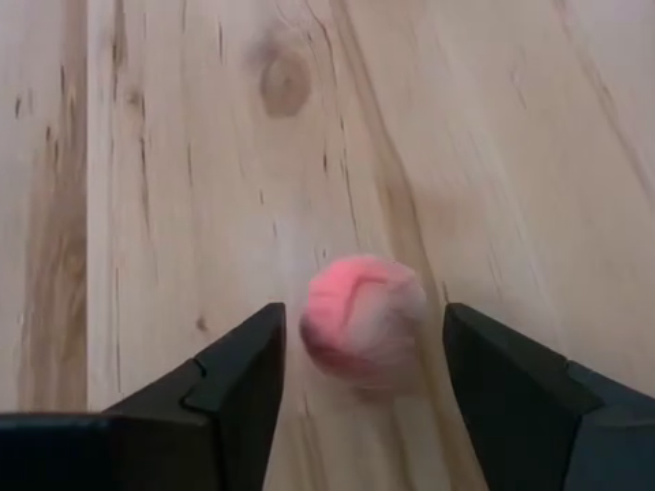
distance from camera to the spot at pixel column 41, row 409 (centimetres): 11.0
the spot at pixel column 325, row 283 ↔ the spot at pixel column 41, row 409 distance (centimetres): 7.8
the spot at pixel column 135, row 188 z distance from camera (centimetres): 13.4
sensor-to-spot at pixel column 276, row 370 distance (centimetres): 9.1
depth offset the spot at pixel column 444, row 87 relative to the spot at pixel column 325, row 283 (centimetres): 4.5
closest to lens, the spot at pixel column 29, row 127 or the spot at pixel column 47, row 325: spot at pixel column 47, row 325
